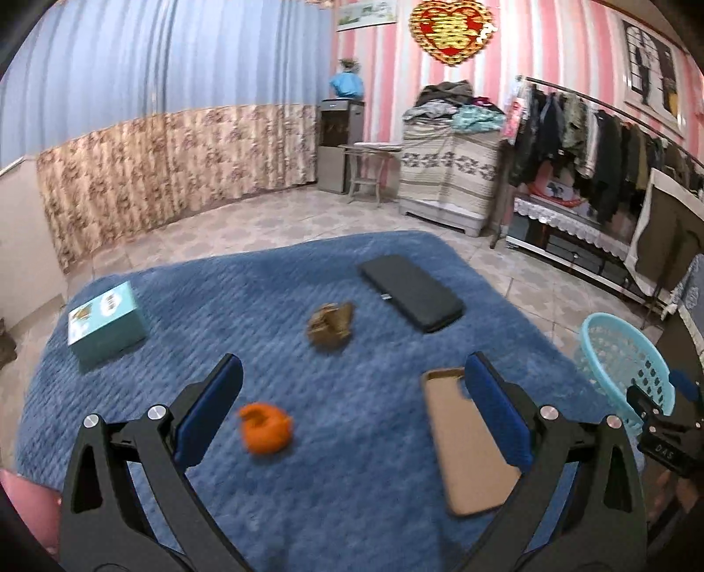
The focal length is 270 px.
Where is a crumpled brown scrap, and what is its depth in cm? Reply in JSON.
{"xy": [330, 328], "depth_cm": 27.7}
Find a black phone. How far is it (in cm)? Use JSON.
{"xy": [412, 293], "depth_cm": 35.5}
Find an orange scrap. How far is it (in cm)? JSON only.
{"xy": [265, 428], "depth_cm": 17.3}
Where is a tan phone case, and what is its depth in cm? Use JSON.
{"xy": [469, 445], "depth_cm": 18.7}
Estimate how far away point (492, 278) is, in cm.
145.1
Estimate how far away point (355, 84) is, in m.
2.30
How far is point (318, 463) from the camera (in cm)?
17.6
